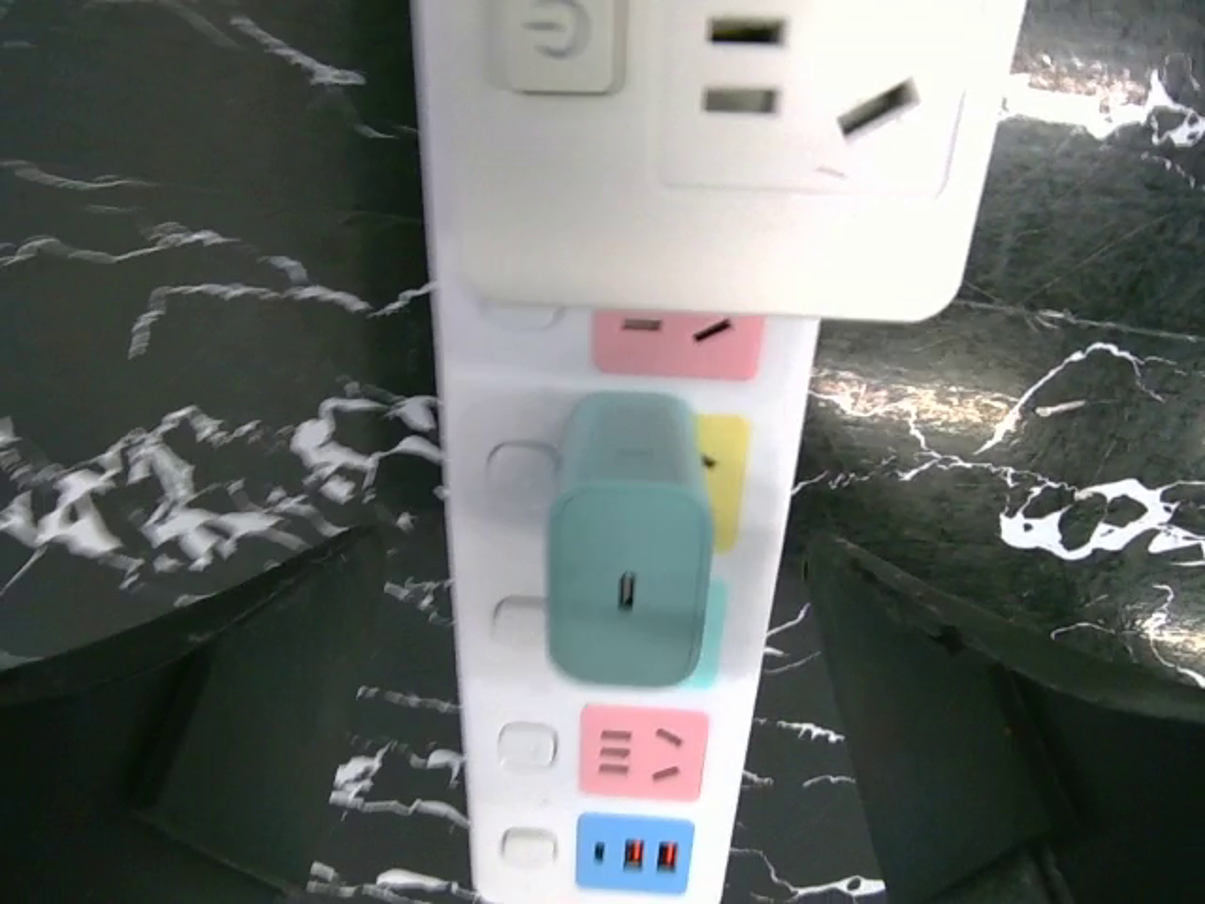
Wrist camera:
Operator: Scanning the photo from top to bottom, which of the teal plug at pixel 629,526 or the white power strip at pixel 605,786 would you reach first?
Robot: the teal plug
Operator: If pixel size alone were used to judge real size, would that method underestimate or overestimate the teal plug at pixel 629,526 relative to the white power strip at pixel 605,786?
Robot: overestimate
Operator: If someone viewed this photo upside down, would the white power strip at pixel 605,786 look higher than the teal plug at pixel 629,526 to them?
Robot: yes
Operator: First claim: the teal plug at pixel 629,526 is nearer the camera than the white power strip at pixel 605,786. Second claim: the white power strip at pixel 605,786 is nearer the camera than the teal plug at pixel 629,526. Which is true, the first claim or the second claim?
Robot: the first claim
